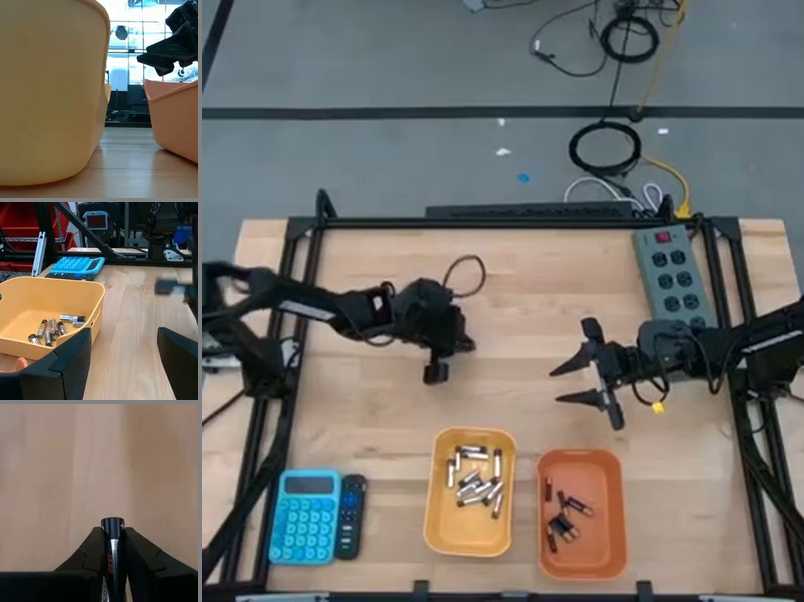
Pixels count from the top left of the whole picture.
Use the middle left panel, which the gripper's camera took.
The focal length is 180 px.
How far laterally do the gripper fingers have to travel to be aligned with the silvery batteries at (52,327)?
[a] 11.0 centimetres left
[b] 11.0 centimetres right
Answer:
[a] 11.0 centimetres left
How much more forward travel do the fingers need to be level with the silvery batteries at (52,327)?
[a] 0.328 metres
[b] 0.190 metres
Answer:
[b] 0.190 metres
